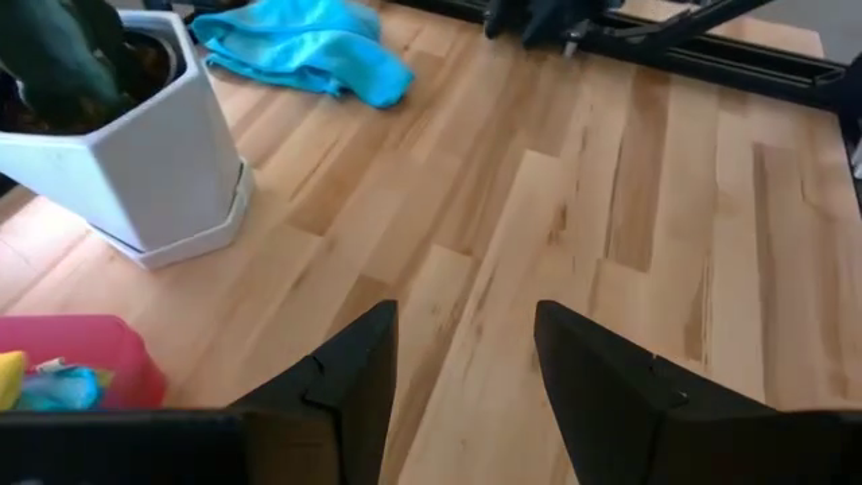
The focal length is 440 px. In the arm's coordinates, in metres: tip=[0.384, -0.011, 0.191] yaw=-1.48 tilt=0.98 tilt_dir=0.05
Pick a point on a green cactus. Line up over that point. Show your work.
Green cactus: pixel (70, 61)
Where the gripper would land: (434, 468)
Offset right in the picture: about -0.211 m
Offset up in the picture: about 0.176 m
Picture right, in the arm's axes = (cos(yaw), sin(yaw)) = (cos(-1.48), sin(-1.48)) = (0.091, -0.996)
Picture up, in the arm's axes = (-sin(yaw), cos(yaw)) = (0.996, 0.091)
Move = offset right * picture right + offset up * picture up = -0.211 * (0.091, -0.996) + 0.176 * (0.996, 0.091) = (0.156, 0.226) m
Target = tip + move = (0.384, -0.011) + (0.156, 0.226) = (0.540, 0.215) m
Distance to move = sqrt(0.156^2 + 0.226^2) = 0.275 m
Lined up already (within 0.02 m)? 0.275 >= 0.02, so no
